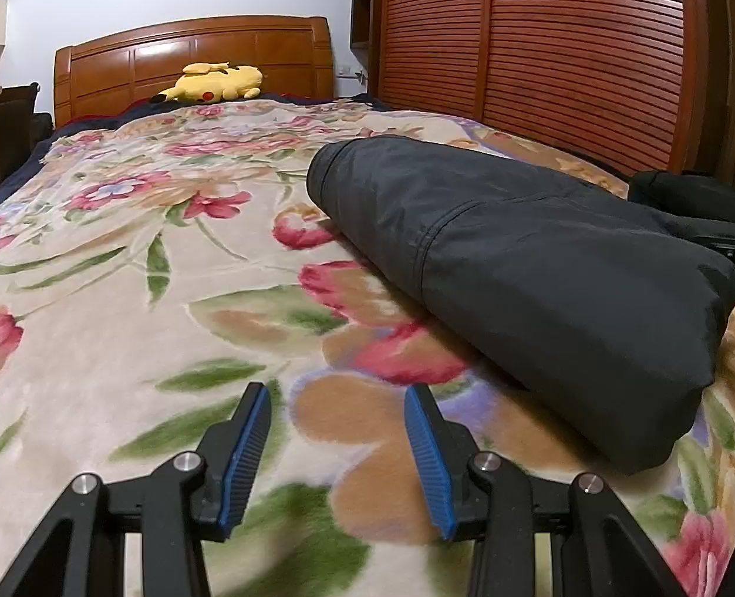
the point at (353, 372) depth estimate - 207 millimetres
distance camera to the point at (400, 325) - 247 millimetres
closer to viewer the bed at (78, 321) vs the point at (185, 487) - The point at (185, 487)
